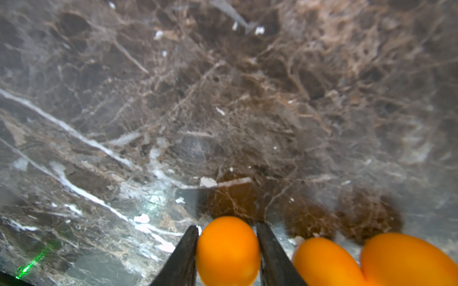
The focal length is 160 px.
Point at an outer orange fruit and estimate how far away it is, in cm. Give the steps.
Position in the image: (228, 254)
Endpoints: (196, 251), (259, 251)
Apparent size = 259 − 196 = 63 px
Physical size ≈ 3.1 cm
Distance = focal length × physical size ÷ apparent size = 160 × 3.1 ÷ 63 = 7.9 cm
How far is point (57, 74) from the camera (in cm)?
7.8
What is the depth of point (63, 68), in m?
0.08
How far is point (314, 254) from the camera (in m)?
0.08
